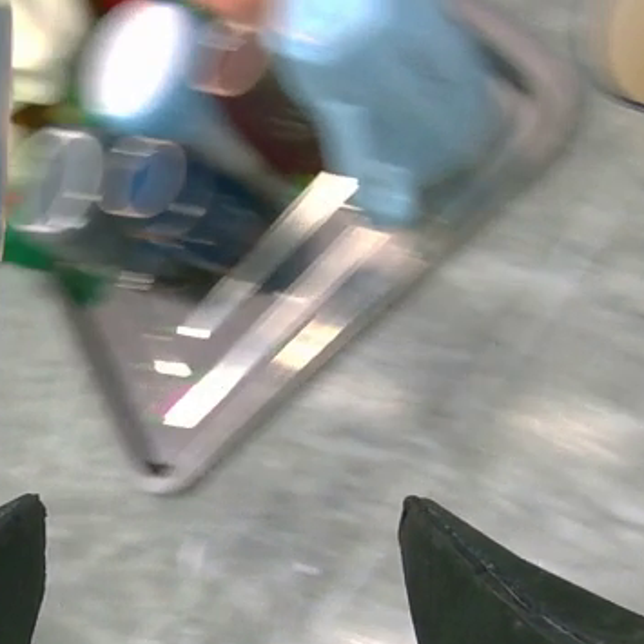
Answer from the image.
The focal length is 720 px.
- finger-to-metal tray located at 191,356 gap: 35 cm
